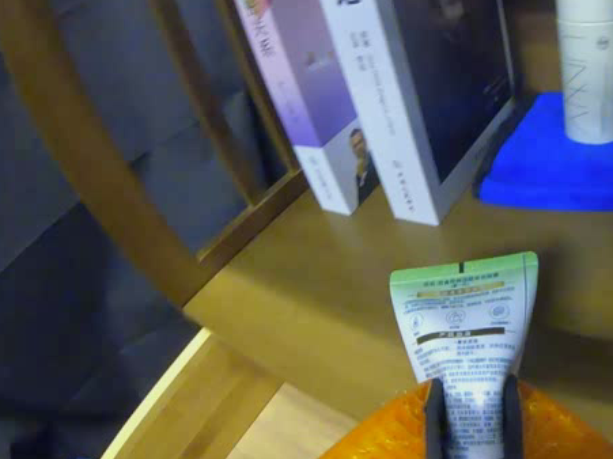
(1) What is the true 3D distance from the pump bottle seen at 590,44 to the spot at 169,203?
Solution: Close to 0.778 m.
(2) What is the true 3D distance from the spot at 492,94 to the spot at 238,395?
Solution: Close to 0.325 m.
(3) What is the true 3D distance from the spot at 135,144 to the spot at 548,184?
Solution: Close to 0.734 m.
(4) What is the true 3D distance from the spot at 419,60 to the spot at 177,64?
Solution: Close to 0.158 m.
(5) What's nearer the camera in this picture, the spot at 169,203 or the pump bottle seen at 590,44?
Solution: That would be the pump bottle seen at 590,44.
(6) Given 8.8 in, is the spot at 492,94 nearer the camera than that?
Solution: No.
